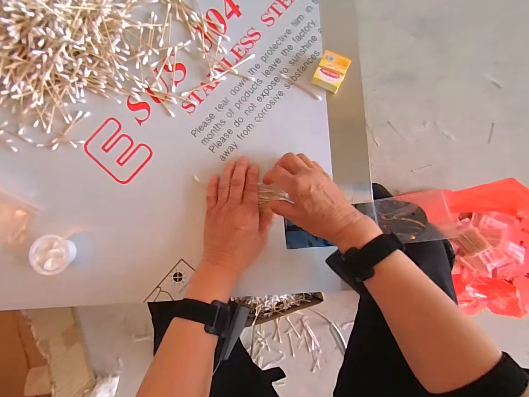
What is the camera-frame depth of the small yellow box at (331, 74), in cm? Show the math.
Edge pixels: (339, 54), (324, 89)
Physical size parallel to the image plane ~ 5.7 cm
Size in the image = sqrt((339 - 324)**2 + (89 - 54)**2) = 38 px
Focal length ~ 260 px
Distance = focal length * physical size / size in the image = 260 * 5.7 / 38 = 39.0 cm
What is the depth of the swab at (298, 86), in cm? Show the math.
Edge pixels: (279, 73), (321, 100)
Physical size parallel to the image plane ~ 7.6 cm
Size in the image = sqrt((321 - 279)**2 + (100 - 73)**2) = 50 px
Distance = focal length * physical size / size in the image = 260 * 7.6 / 50 = 39.5 cm
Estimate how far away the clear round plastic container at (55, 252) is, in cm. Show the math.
Edge pixels: (28, 255), (76, 255)
Physical size parallel to the image plane ~ 6.8 cm
Size in the image = 76 - 28 = 48 px
Distance = focal length * physical size / size in the image = 260 * 6.8 / 48 = 36.8 cm
